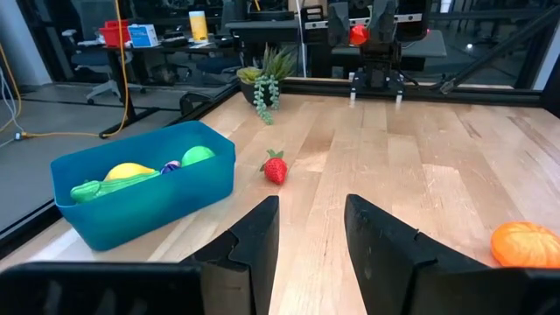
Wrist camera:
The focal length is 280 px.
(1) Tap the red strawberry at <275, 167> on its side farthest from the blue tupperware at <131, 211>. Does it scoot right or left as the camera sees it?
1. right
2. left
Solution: 2
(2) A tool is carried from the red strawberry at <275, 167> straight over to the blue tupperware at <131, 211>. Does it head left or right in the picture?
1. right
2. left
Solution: 2
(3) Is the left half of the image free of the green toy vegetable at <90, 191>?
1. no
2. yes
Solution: 1
